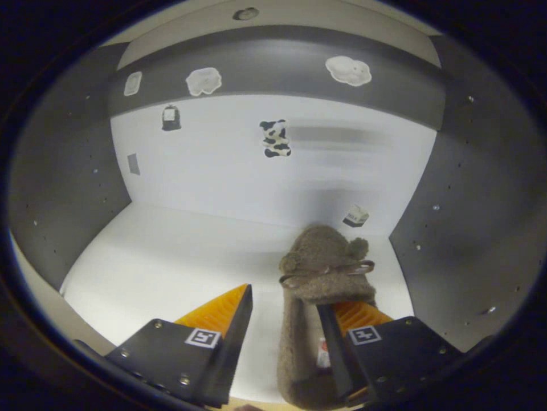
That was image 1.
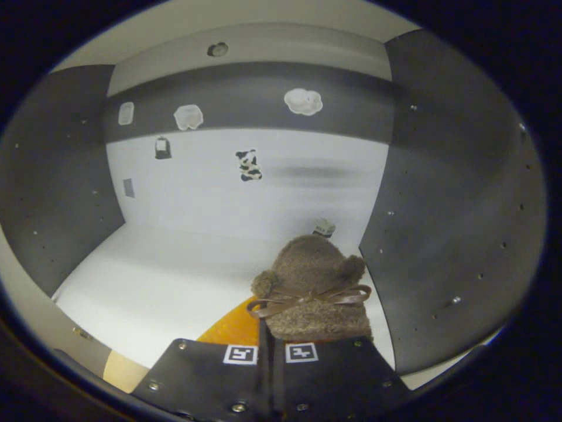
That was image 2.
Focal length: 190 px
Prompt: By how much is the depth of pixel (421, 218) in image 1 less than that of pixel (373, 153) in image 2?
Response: 2.3 inches

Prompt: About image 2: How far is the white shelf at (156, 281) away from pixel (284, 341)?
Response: Roughly 9.1 inches

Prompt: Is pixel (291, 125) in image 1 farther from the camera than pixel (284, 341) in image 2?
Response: Yep

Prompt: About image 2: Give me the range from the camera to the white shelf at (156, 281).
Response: Roughly 8.3 inches

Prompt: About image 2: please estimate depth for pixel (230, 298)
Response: Roughly 8.3 inches

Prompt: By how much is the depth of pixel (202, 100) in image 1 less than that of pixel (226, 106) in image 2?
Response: 1.4 inches

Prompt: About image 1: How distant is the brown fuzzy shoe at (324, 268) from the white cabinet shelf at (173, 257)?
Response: Roughly 7.9 inches

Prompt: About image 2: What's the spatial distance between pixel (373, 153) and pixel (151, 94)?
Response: Roughly 14.2 inches

